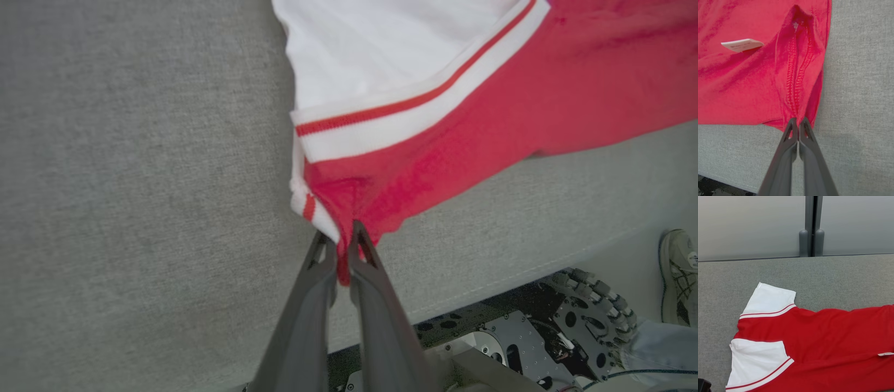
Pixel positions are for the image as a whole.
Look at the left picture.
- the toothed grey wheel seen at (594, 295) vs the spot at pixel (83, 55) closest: The spot at pixel (83, 55)
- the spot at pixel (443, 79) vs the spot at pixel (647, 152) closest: The spot at pixel (443, 79)
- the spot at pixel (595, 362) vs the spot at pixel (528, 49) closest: The spot at pixel (528, 49)
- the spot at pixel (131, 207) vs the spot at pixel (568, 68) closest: The spot at pixel (131, 207)
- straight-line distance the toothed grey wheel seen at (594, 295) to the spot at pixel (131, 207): 574 mm
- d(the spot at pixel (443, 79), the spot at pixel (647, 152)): 234 mm
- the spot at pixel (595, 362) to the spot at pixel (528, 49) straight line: 509 mm
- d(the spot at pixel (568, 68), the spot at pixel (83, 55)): 264 mm
